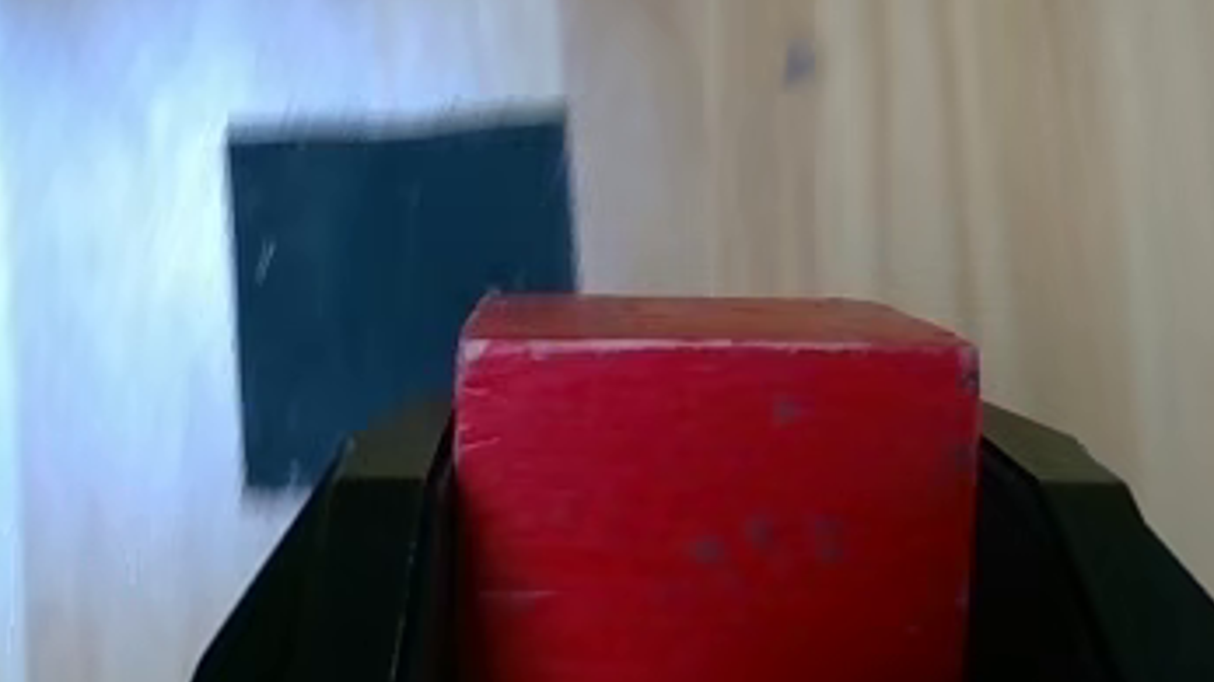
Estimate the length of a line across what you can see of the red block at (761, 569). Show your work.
True span ~ 4.1 cm
Endpoints: (461, 564), (968, 573)
Span in the image = sqrt((968 - 461)**2 + (573 - 564)**2) = 507 px
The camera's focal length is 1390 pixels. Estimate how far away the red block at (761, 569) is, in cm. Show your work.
Depth = focal length * true span / span in the image = 1390 * 4.1 / 507 = 11.2 cm
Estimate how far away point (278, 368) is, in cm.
19.9
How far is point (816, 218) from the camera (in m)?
0.204
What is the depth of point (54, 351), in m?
0.199
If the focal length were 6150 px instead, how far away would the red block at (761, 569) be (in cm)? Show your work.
Depth = focal length * true span / span in the image = 6150 * 4.1 / 507 = 49.7 cm
